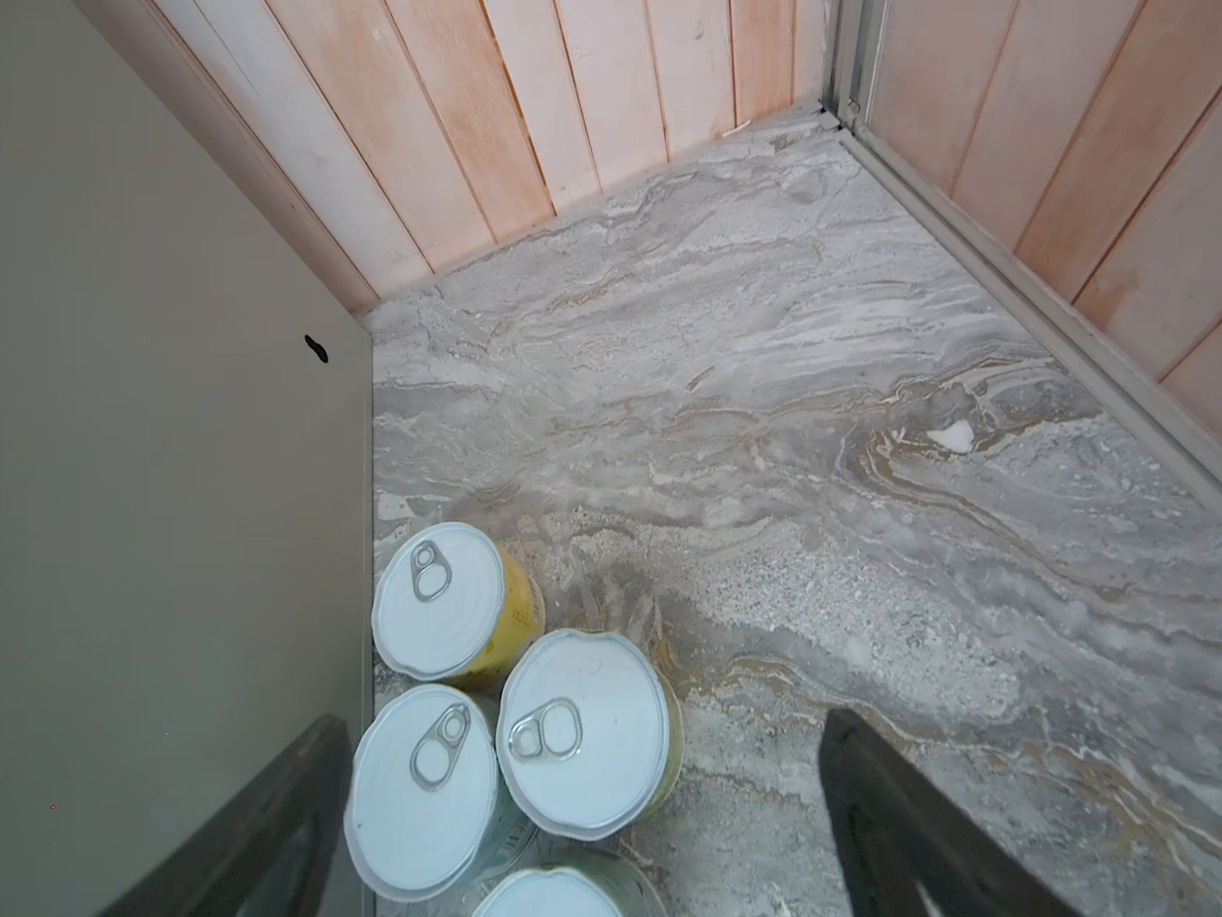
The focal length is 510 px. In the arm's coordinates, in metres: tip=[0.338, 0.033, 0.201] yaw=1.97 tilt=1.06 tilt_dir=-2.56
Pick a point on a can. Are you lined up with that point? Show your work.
Can: at (591, 733)
Going straight down, the gripper lands at: (698, 774)
Gap right in the image: about -0.035 m
Gap up in the image: about 0.013 m
Image right, in the arm's axes = (cos(yaw), sin(yaw)) = (cos(1.97), sin(1.97)) = (-0.389, 0.921)
Image up, in the arm's axes = (-sin(yaw), cos(yaw)) = (-0.921, -0.389)
Move = gap right * image right + gap up * image up = -0.035 * (-0.389, 0.921) + 0.013 * (-0.921, -0.389) = (0.002, -0.037) m
New position = tip + move = (0.338, 0.033) + (0.002, -0.037) = (0.340, -0.004) m
Length of the move = sqrt(0.002^2 + (-0.037)^2) = 0.037 m
Lined up (within 0.02 m)? 0.037 >= 0.02, so no
